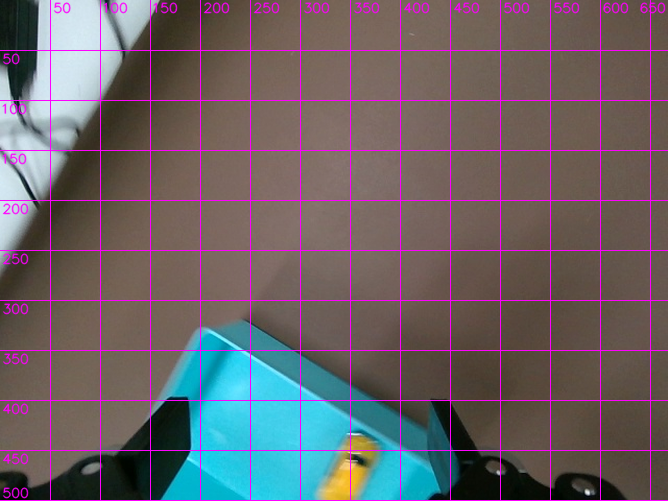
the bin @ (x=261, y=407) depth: 54.8 cm
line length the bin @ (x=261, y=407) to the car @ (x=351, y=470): 14.3 cm
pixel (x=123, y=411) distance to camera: 58.1 cm
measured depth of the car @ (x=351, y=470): 52.0 cm
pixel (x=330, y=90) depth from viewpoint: 51.2 cm
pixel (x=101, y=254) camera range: 57.1 cm
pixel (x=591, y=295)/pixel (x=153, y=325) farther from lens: pixel (x=153, y=325)
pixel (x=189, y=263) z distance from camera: 55.3 cm
